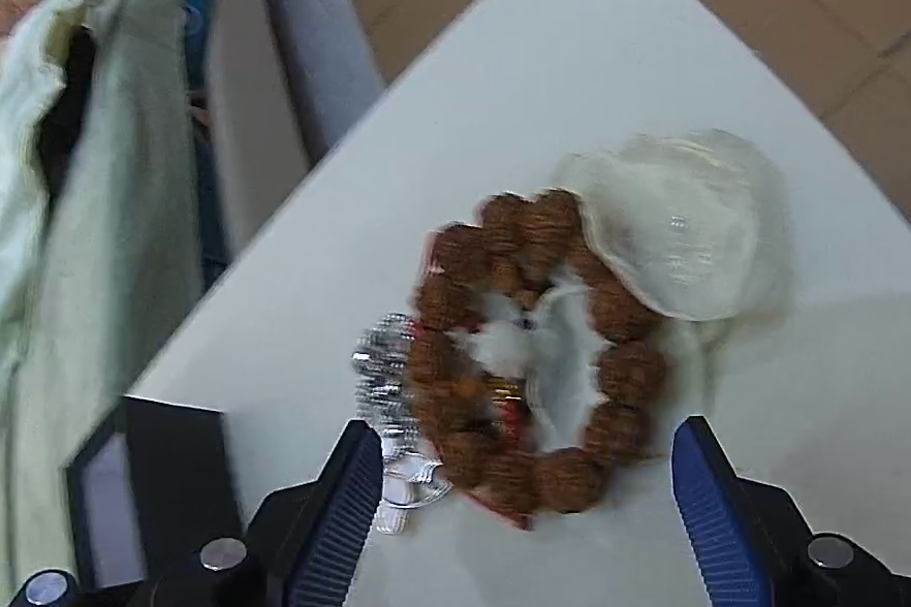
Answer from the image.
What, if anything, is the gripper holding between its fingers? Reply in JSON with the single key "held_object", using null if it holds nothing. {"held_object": null}
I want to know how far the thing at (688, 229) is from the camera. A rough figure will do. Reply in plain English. Along the camera's viewing axis, the thing at (688, 229) is 18 centimetres out.
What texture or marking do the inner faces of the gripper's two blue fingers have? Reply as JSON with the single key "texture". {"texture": "ridged, with parallel lines"}
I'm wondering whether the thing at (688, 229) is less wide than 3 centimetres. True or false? false
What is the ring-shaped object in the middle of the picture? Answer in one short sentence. It is a bracelet made of large, rough brown beads.
